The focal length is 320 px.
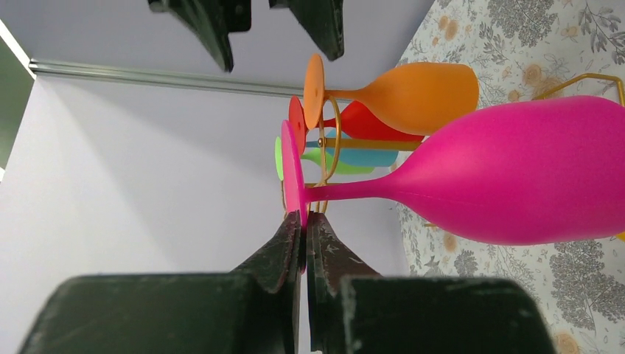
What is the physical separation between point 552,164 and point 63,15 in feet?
3.15

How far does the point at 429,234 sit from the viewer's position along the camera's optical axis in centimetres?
69.6

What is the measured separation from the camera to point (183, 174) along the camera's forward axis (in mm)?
785

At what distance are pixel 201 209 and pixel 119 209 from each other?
0.591ft

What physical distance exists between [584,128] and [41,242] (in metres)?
0.88

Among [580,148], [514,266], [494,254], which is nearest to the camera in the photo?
[580,148]

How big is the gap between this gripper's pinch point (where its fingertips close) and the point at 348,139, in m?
0.19

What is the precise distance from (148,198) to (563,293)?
79.4cm

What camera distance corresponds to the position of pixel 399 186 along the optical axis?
0.16 metres

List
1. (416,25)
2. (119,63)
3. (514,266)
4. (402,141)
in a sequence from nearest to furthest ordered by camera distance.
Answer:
(402,141)
(514,266)
(416,25)
(119,63)

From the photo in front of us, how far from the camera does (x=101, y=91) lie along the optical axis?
0.84 meters

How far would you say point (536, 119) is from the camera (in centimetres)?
14.8

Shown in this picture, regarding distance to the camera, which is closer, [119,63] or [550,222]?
[550,222]

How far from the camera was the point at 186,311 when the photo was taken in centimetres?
3.1

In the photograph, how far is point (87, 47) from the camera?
79.1 cm

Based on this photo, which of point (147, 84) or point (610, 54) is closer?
point (610, 54)

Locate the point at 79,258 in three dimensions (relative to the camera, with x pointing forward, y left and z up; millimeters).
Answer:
(658, 493, -164)

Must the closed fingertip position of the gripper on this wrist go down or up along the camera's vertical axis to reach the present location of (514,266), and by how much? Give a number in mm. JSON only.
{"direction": "down", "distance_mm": 113}

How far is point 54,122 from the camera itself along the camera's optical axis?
2.541ft

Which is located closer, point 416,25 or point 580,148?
point 580,148

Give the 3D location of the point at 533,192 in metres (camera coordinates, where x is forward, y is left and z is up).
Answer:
(0.139, -0.097, -0.005)

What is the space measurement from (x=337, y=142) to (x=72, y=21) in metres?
0.78

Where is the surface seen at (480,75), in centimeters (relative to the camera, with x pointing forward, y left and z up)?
(56.3, -29.7, 18.7)

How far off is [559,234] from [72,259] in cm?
81.1

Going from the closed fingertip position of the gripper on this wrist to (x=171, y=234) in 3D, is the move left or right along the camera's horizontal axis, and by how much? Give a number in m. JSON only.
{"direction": "left", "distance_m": 0.322}

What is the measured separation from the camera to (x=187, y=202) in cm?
75.7

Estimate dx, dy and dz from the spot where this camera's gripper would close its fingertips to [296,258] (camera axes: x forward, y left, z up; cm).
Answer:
(-5.6, 0.3, -0.4)
